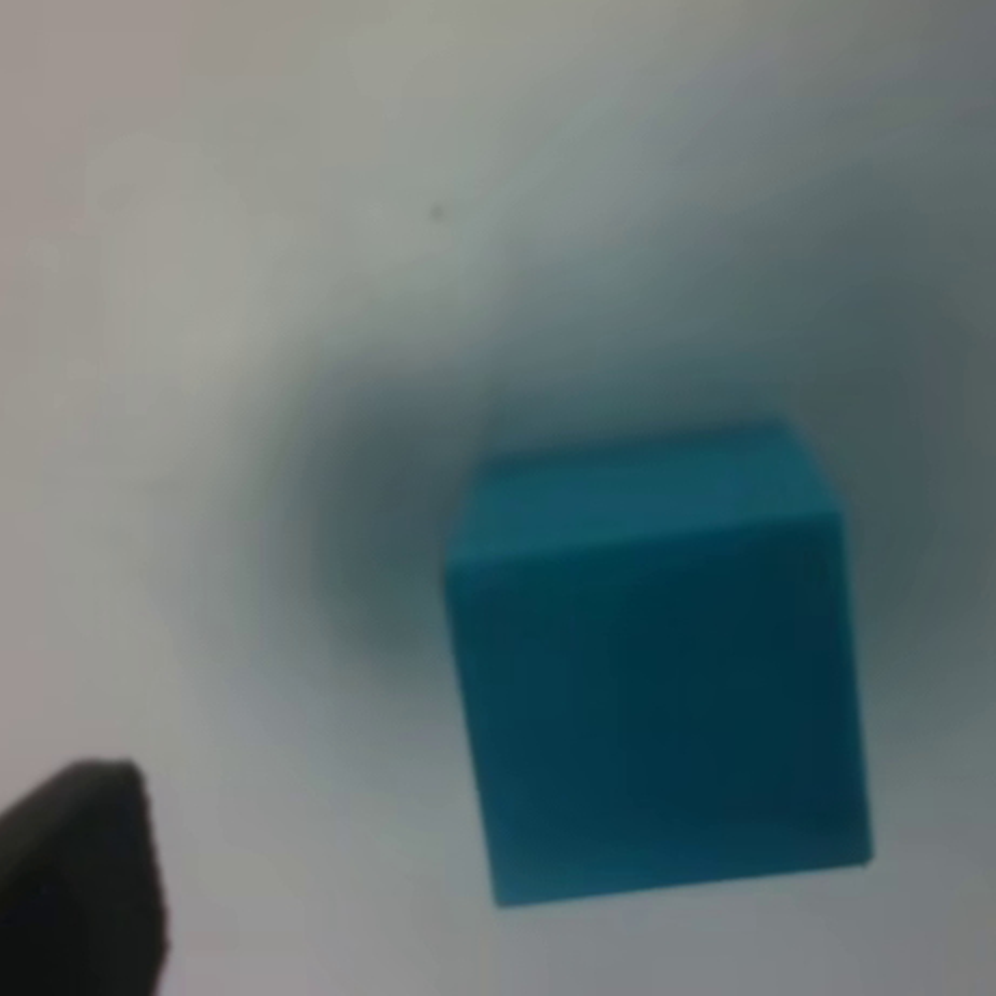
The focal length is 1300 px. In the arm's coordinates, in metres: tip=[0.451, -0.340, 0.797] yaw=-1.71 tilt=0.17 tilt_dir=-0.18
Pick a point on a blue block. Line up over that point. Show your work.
Blue block: at (651, 616)
Where the gripper would land: (638, 783)
Error right in the image ≈ 0.002 m
Error up in the image ≈ 0.016 m
Image right, in the arm's axes = (cos(yaw), sin(yaw)) = (cos(-1.71), sin(-1.71)) = (-0.139, -0.990)
Image up, in the arm's axes = (-sin(yaw), cos(yaw)) = (0.990, -0.139)
Move = error right * image right + error up * image up = 0.002 * (-0.139, -0.990) + 0.016 * (0.990, -0.139) = (0.016, -0.004) m
Goal = tip + move = (0.451, -0.340) + (0.016, -0.004) = (0.467, -0.344) m
Distance to move = sqrt(0.016^2 + (-0.004)^2) = 0.016 m
Lined up already (within 0.02 m)? 0.016 < 0.02, so yes
